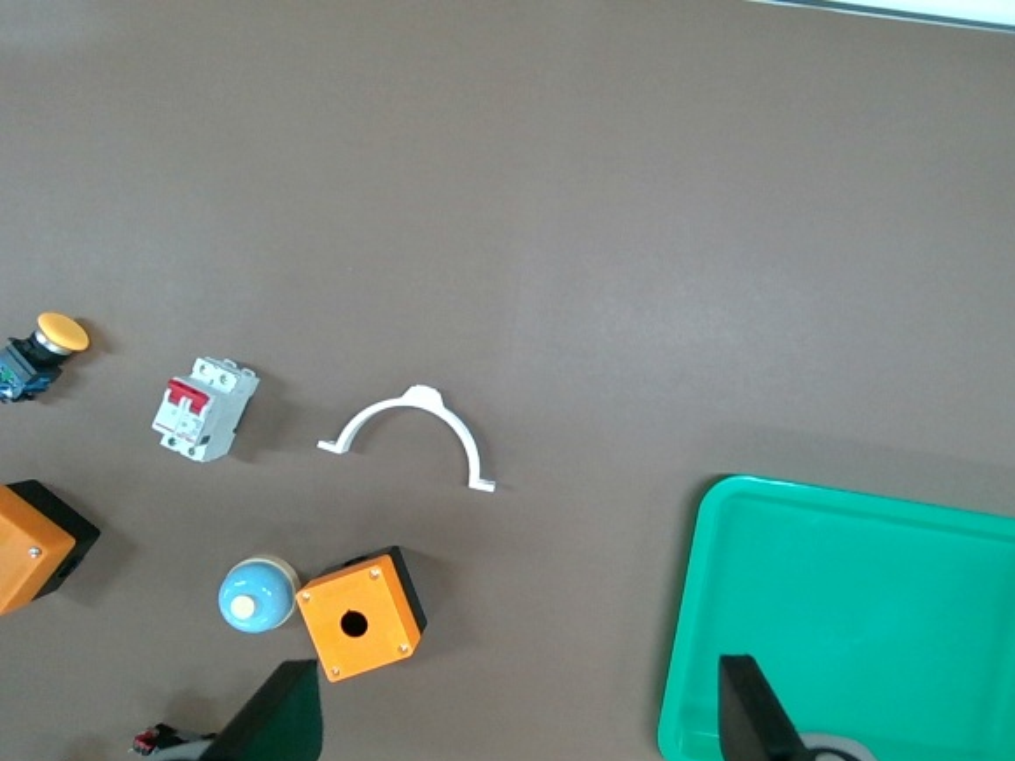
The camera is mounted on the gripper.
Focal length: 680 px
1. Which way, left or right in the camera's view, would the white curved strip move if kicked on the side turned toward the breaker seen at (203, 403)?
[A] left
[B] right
B
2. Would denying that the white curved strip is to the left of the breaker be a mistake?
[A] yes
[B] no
B
